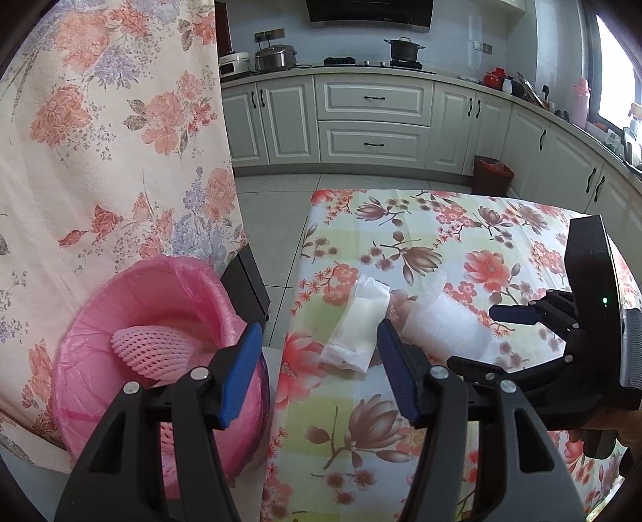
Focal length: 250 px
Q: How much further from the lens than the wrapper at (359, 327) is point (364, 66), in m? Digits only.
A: 0.898
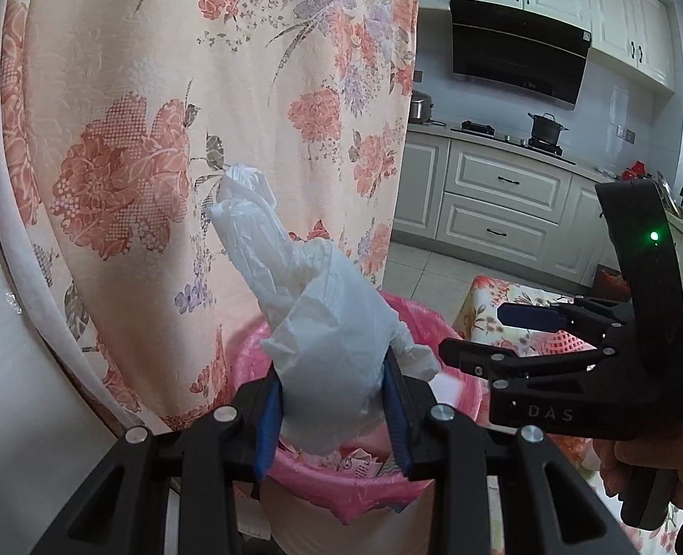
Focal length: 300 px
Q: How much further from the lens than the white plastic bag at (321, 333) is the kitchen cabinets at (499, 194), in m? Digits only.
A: 1.425
